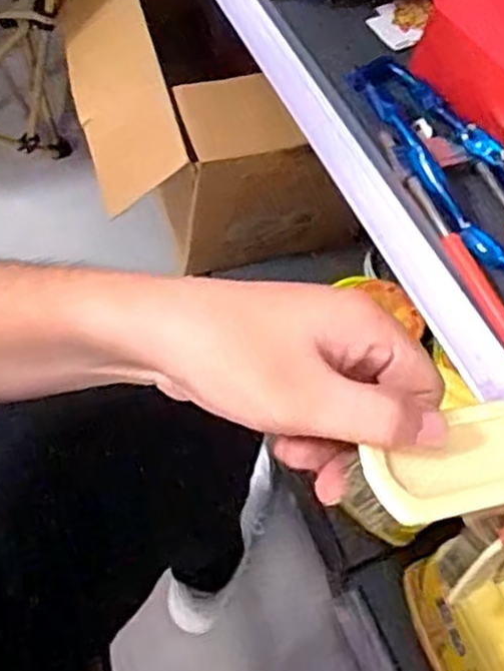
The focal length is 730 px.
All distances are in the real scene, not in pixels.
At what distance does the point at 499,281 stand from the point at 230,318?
426 millimetres

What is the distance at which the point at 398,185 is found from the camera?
66.9cm

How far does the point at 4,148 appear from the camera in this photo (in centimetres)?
133.1

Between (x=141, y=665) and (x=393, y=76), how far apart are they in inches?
32.19

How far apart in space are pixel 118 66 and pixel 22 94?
0.490 metres

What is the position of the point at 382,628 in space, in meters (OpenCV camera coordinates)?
(0.148, 0.327, 0.948)

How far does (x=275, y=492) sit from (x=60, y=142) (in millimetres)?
773

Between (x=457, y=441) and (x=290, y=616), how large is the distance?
845 mm

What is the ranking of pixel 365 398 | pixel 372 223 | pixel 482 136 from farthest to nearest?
pixel 372 223, pixel 482 136, pixel 365 398

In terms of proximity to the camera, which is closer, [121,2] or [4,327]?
[4,327]

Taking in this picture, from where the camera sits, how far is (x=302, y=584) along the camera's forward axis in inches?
42.56

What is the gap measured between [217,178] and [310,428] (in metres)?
0.682

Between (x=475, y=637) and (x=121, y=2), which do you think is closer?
(x=475, y=637)

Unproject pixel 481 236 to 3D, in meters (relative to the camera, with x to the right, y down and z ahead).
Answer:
(0.195, -0.087, 0.635)

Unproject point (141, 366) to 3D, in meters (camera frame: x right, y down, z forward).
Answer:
(-0.043, 0.010, 0.293)

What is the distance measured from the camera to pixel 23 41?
111.8 centimetres

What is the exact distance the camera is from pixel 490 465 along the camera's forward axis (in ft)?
0.957

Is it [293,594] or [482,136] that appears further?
[293,594]

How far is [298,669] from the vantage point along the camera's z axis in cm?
105.1

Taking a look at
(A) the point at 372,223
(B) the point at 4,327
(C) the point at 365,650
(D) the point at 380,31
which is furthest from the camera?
(C) the point at 365,650

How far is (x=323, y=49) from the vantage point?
81.3 cm

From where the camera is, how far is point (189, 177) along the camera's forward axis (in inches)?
35.62

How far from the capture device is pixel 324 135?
0.882 m
